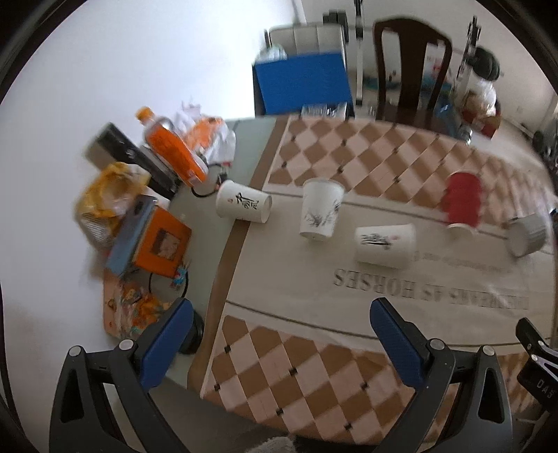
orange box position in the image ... [162, 242]
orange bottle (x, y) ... [173, 153]
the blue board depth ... 33.0 inches
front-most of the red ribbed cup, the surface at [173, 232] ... the red ribbed cup
